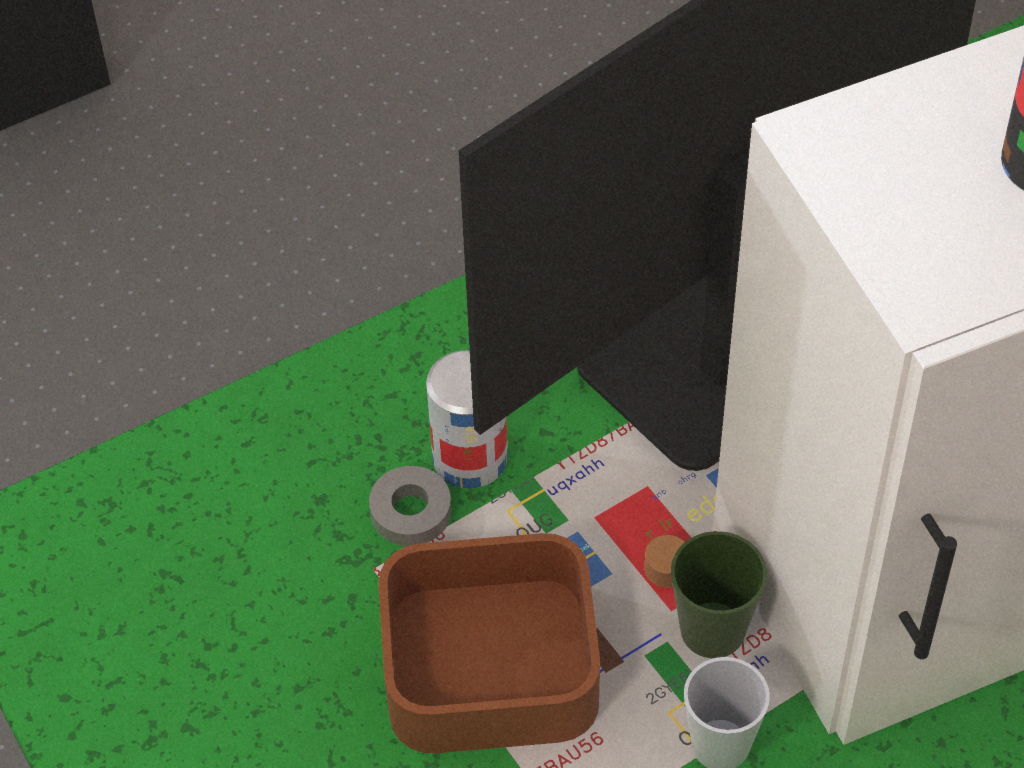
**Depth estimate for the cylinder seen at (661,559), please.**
1.97 m.

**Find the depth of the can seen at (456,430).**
1.97 m.

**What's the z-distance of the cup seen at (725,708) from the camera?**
1.89 m.

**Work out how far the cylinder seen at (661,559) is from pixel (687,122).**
0.39 m.

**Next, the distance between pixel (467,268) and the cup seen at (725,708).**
0.44 m.

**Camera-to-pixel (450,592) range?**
1.98 m.

